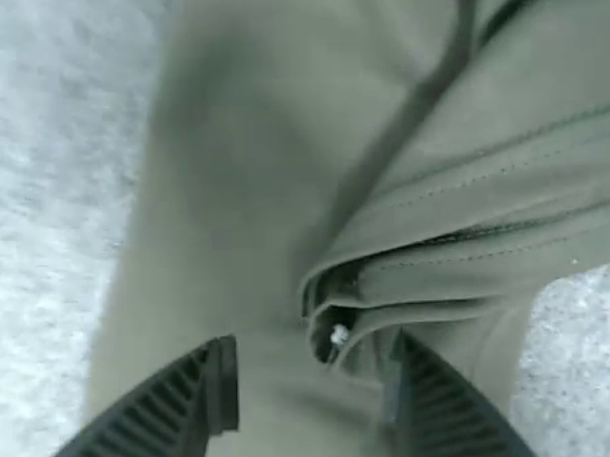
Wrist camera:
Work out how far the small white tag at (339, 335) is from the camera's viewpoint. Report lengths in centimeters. Depth: 17.8 centimeters.
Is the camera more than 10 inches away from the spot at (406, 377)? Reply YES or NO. NO
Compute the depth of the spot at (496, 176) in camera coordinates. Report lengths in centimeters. I'd say 15.3 centimeters.
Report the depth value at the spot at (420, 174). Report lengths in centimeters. That's 15.8 centimeters.
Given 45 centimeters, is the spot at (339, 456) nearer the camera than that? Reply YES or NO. YES
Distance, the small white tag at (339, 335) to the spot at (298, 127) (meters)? They're about 0.065 meters apart.
